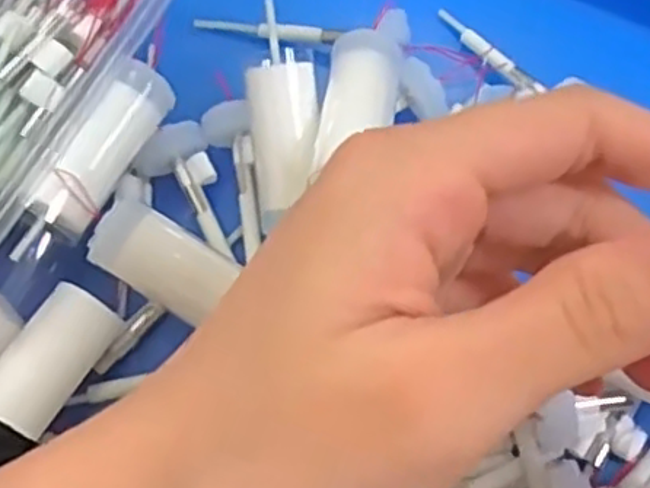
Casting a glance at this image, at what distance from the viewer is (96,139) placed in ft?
0.752

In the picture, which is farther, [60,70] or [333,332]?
[60,70]

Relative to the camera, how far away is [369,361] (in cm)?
13.0

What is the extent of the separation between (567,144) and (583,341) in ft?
0.130

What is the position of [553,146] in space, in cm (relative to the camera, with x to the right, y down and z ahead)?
(4.1, -1.7, 15.0)

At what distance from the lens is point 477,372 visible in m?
0.127

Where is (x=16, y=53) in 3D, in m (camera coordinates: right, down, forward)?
(-0.080, -0.050, 0.224)

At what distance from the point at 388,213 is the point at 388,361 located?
2.4cm

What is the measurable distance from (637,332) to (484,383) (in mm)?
25

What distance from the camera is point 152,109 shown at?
0.240 meters

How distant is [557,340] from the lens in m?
0.128

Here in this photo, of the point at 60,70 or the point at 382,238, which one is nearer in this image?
the point at 382,238

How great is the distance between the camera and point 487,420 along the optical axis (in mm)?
128

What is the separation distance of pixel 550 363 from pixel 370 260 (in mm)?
32

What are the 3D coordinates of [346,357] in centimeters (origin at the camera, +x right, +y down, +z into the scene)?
(0.3, 1.7, 13.1)

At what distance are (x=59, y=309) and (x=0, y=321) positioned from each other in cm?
2.2

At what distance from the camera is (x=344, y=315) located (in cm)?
13.4

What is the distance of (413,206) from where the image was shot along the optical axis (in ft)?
0.455

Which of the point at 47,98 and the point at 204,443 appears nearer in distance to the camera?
the point at 204,443

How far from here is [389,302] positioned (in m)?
0.136
